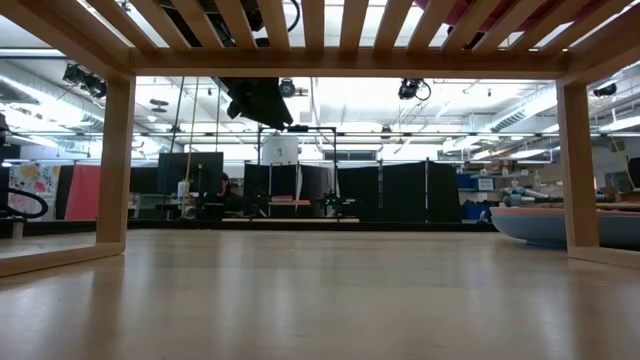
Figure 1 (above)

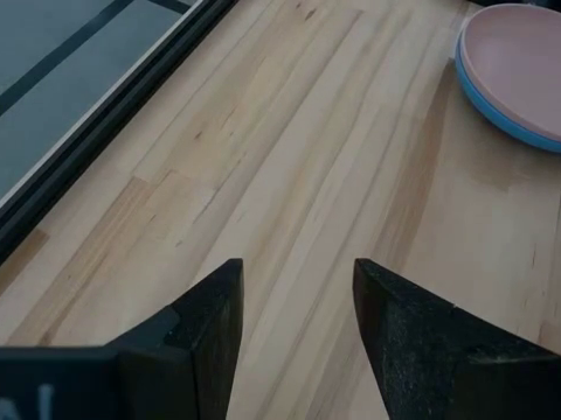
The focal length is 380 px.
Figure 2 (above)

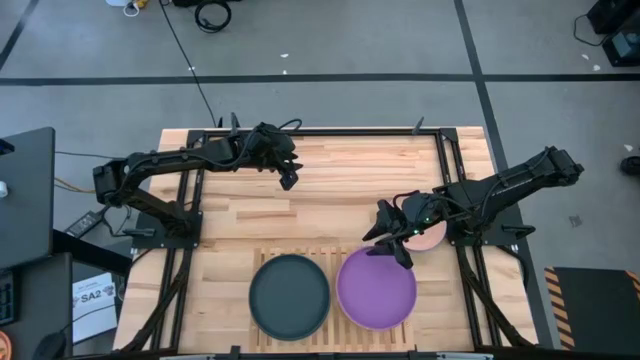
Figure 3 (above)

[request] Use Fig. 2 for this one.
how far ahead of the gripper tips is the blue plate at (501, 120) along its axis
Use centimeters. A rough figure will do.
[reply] approx. 26 cm
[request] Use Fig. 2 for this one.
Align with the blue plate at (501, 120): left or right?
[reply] right
